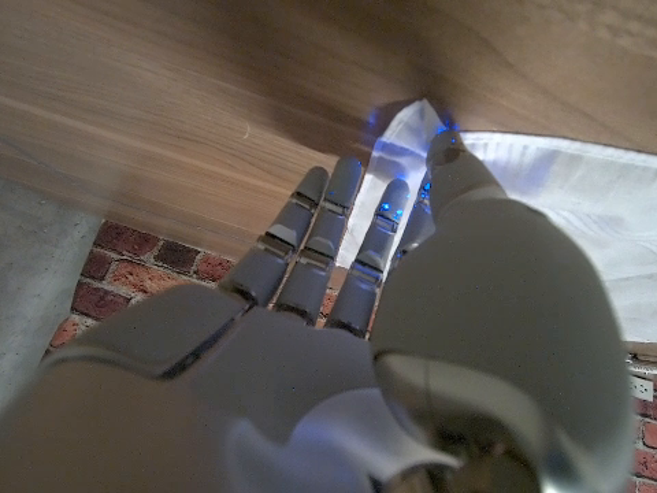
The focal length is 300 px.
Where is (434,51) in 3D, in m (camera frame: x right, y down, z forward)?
(0.036, -0.060, 0.100)

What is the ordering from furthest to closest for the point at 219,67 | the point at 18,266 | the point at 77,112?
the point at 18,266 > the point at 77,112 > the point at 219,67

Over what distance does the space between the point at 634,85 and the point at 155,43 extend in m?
0.18

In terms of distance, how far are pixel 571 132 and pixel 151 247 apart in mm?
828

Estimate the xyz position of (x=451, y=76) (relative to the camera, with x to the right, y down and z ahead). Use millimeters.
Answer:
(44, -56, 107)

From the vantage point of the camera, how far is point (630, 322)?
282mm

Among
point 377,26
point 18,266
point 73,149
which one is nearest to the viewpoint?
point 377,26

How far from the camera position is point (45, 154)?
0.39 m

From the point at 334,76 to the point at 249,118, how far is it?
0.07 metres

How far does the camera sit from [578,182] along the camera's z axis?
13.0 cm

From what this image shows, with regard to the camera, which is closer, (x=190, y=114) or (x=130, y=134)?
(x=190, y=114)

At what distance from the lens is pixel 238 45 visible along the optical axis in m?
0.13

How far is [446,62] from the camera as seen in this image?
10.2 cm

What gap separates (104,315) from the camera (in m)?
0.73

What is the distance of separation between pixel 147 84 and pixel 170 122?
33mm

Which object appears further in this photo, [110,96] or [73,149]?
[73,149]

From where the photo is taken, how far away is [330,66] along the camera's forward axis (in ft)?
0.40

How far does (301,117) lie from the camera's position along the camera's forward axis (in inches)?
6.27

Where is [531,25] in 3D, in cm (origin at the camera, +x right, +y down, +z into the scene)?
(5.8, -5.8, 8.2)

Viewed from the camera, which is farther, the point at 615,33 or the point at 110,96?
the point at 110,96

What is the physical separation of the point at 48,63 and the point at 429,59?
0.705ft

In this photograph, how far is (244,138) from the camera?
202 mm
